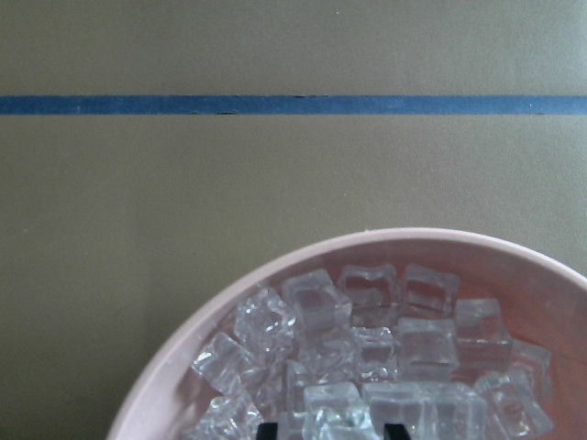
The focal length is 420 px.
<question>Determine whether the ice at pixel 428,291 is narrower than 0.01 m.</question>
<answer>no</answer>
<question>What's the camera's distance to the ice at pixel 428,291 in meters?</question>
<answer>roughly 0.18 m</answer>
